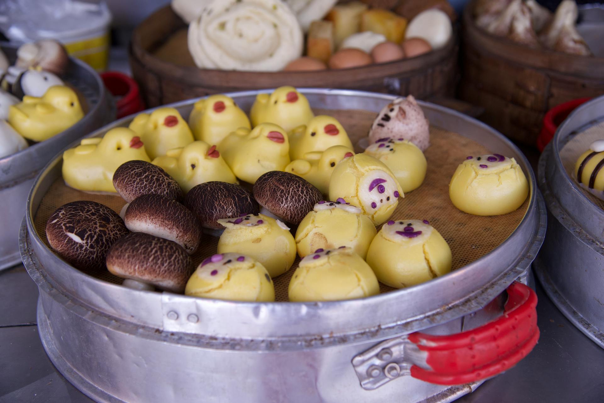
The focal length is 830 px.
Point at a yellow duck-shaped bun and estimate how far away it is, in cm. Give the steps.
Position in the image: (101, 160)
Endpoints: (64, 179), (139, 138)
Apparent size = √((139 − 64)² + (179 − 138)²) = 85 px
Physical size ≈ 7.2 cm
Depth = focal length × physical size / apparent size = 830 × 7.2 / 85 = 70.3 cm
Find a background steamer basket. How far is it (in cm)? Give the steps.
Position in the image: (209, 82)
Endpoints: (131, 61), (455, 80)
Apparent size = √((455 − 131)² + (80 − 61)²) = 325 px
Physical size ≈ 36.7 cm
Depth = focal length × physical size / apparent size = 830 × 36.7 / 325 = 93.7 cm
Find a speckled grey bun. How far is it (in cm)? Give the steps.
Position in the image: (150, 261)
Endpoints: (109, 250), (191, 272)
Apparent size = √((191 − 109)² + (272 − 250)²) = 85 px
Physical size ≈ 5.7 cm
Depth = focal length × physical size / apparent size = 830 × 5.7 / 85 = 55.7 cm
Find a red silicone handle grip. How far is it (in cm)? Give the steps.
Position in the image: (481, 344)
Endpoints: (414, 377), (536, 315)
Apparent size = √((536 − 414)² + (377 − 315)²) = 137 px
Physical size ≈ 9.0 cm
Depth = focal length × physical size / apparent size = 830 × 9.0 / 137 = 54.5 cm
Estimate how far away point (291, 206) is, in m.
0.620
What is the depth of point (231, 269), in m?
0.550
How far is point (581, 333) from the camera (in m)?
0.647
